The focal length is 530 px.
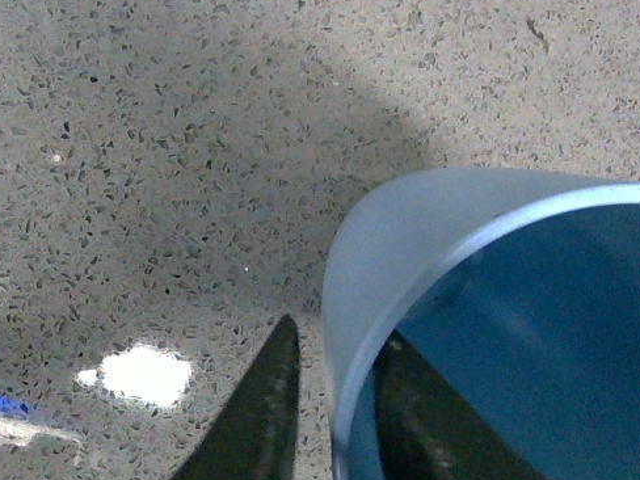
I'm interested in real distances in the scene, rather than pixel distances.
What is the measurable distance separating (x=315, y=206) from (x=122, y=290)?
0.065 meters

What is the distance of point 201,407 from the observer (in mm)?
160

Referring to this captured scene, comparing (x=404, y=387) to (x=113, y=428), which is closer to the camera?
(x=404, y=387)

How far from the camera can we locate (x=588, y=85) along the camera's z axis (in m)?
0.217

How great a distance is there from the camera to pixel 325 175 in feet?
0.559

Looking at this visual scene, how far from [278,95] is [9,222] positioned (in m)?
0.085

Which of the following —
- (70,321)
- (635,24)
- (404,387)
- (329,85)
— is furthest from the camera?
(635,24)

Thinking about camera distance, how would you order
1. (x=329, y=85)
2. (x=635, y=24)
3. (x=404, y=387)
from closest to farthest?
(x=404, y=387)
(x=329, y=85)
(x=635, y=24)

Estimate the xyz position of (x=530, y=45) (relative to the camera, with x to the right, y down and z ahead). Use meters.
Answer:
(0.079, -0.073, 0.202)

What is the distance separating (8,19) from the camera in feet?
0.422

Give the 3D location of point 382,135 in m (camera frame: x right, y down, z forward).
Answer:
(0.021, -0.035, 0.178)

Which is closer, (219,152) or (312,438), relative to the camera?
(219,152)

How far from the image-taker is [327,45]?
0.548ft

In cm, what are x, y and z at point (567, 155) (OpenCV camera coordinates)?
(9.8, -3.4, 21.5)

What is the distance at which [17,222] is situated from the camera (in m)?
0.134

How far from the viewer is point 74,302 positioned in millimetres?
141

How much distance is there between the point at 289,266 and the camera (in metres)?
0.168

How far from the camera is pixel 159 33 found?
14.5cm

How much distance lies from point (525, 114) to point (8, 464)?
20.8 centimetres

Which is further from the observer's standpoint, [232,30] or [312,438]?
[312,438]

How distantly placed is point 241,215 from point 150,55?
53 millimetres

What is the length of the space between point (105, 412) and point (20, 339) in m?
0.032

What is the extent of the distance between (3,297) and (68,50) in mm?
69
